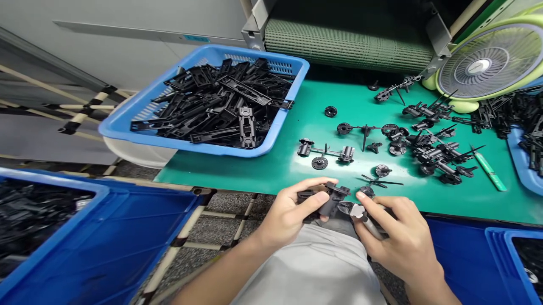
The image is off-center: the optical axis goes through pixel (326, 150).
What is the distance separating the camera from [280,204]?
0.168 m

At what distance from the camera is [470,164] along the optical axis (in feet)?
1.206

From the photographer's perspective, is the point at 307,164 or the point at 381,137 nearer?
the point at 307,164

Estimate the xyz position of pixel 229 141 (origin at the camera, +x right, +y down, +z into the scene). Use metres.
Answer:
(-0.171, -0.022, 0.243)

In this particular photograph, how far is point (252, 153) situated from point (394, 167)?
309 millimetres

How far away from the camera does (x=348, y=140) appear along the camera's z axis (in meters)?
0.368

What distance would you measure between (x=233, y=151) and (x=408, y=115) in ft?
1.539

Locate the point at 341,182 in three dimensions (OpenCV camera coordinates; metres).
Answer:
(0.032, 0.093, 0.309)

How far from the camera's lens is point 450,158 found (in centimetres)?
34.9

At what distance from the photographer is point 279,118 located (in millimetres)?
245

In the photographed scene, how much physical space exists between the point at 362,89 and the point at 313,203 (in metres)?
0.478

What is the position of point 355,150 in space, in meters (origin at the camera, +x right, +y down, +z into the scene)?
(0.074, -0.002, 0.352)

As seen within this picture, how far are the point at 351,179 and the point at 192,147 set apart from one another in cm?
29.2

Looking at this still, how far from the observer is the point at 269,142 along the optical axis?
0.737ft

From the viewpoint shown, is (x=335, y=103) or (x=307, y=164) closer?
(x=307, y=164)

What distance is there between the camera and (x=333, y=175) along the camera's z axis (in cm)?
31.4

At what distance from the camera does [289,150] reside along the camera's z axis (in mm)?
331

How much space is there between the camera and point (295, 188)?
0.175m

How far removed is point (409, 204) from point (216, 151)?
0.286m

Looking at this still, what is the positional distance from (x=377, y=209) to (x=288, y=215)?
0.101 m
